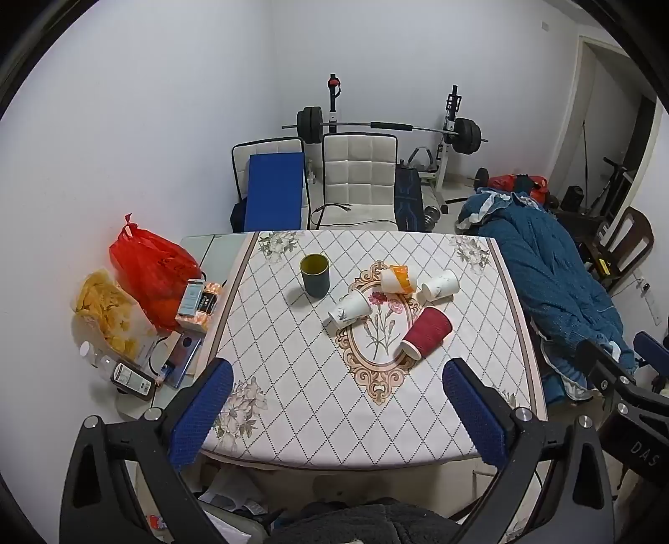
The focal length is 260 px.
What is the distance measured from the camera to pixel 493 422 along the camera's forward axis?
2.60 inches

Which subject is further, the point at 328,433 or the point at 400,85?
the point at 400,85

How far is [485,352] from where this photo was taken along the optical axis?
0.575 metres

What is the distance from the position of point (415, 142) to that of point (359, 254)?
6.476 ft

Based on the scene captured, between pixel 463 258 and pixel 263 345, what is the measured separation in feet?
2.196

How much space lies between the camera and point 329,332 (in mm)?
636

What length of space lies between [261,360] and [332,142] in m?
1.143

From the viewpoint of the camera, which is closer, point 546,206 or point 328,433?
point 328,433

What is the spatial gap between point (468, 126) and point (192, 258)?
216.5cm

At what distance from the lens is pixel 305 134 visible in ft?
5.773

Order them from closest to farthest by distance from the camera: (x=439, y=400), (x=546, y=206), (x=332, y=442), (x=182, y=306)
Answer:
(x=332, y=442) < (x=439, y=400) < (x=182, y=306) < (x=546, y=206)

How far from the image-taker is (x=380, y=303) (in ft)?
2.244

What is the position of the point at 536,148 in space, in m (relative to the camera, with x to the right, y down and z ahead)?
(2.215, -1.492, 1.885)

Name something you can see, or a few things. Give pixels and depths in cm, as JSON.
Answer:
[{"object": "oval medallion", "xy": [379, 331], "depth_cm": 63.2}]

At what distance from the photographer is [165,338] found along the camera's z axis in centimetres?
62.4

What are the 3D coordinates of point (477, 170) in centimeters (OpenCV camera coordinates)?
(154.1, -123.4, 229.5)

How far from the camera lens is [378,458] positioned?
442 mm

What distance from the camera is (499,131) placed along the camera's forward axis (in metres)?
1.862
